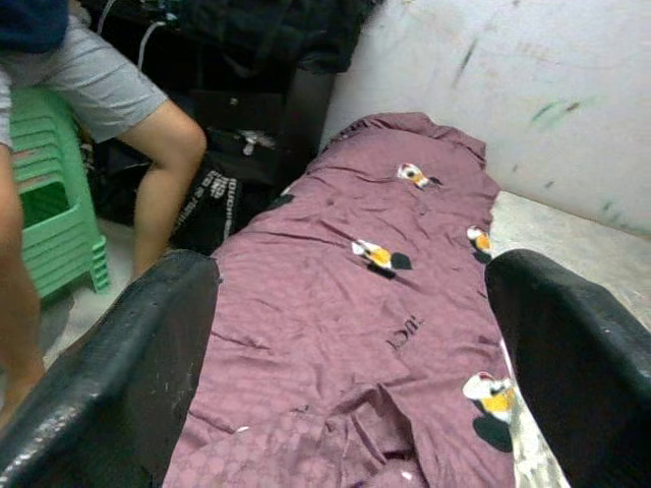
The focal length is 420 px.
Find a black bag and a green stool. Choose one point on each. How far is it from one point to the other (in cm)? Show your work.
Black bag: at (312, 35), depth ≈ 103.2 cm
Green stool: at (64, 244), depth ≈ 94.8 cm
Offset in the image plane ≈ 76.9 cm
Depth offset = 103.2 - 94.8 = 8.4 cm
Distance = sqrt(offset in the image plane^2 + depth offset^2) = sqrt(76.9^2 + 8.4^2) = 77.4 cm
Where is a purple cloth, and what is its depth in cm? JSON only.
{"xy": [338, 365], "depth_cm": 56.0}
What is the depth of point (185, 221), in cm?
125.8
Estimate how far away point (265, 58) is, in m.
1.08
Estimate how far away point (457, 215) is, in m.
1.03
